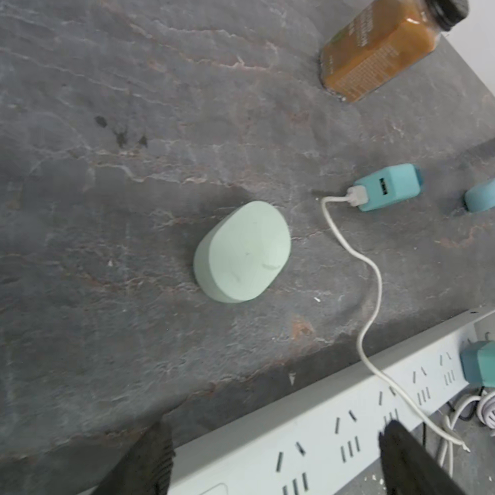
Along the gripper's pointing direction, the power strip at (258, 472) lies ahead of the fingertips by 2.7 centimeters.
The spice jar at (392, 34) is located 25.0 centimeters from the end effector's fingertips.
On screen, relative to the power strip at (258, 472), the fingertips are higher.
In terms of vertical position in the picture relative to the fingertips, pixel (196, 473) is further down.
